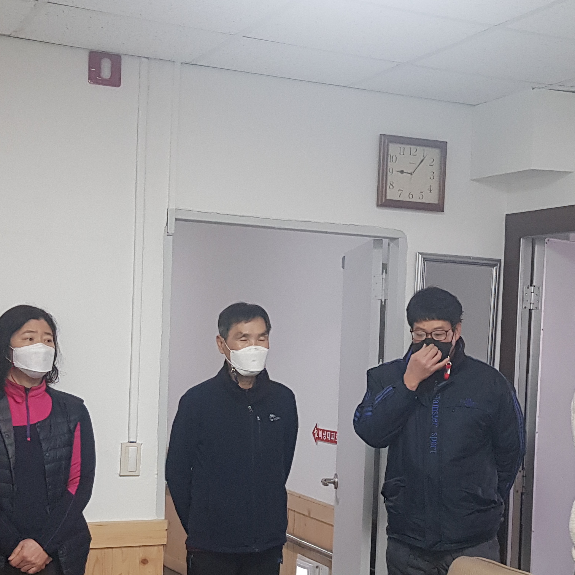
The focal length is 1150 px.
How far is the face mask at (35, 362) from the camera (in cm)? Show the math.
Opposite edges: (10, 358), (55, 358)
Physical span ~ 13.9 cm
Span in pixels = 55 - 10 = 45 px
Depth = focal length * physical span / span in pixels = 1150 * 13.9 / 45 = 355.2 cm
